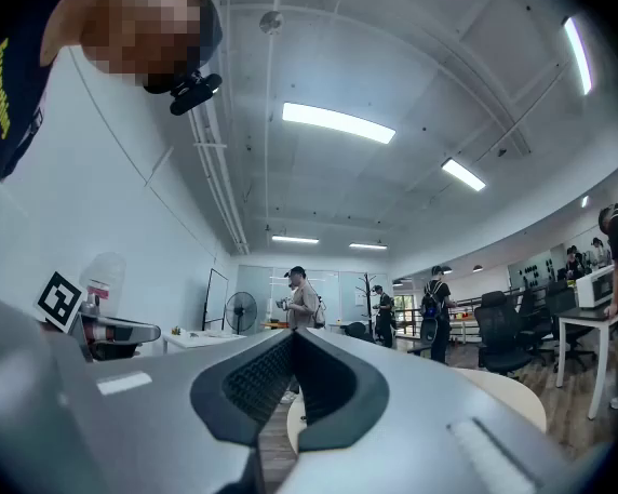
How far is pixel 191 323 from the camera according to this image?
2.202 meters

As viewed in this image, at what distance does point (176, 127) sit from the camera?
1.376 metres

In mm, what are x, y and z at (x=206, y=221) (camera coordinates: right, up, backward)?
(-1971, 510, -2809)

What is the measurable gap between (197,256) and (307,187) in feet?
8.924

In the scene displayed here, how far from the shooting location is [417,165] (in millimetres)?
2860

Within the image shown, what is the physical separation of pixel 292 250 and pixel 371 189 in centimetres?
301.1

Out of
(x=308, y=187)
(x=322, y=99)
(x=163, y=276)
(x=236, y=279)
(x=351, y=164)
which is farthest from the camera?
(x=236, y=279)

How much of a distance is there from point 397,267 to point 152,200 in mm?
6541

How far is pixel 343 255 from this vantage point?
567.5 cm

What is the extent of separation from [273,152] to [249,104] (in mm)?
989

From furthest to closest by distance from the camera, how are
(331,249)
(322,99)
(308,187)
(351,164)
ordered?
(331,249), (308,187), (351,164), (322,99)

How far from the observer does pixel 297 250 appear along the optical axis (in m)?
5.378

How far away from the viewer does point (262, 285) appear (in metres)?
4.688

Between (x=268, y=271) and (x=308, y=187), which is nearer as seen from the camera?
(x=308, y=187)

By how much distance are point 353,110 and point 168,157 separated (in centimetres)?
253.1

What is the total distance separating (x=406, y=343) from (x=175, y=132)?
22.227 ft

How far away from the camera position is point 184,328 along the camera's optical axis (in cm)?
196.2

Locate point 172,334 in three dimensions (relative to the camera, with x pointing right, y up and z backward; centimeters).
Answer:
(-142.2, -92.6, -126.2)

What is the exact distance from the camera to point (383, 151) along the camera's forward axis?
2671mm

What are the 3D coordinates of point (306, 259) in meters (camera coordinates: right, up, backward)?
(-0.087, -0.425, -5.323)

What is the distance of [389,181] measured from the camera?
11.029ft

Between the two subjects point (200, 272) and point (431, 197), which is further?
point (431, 197)

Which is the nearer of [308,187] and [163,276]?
[163,276]
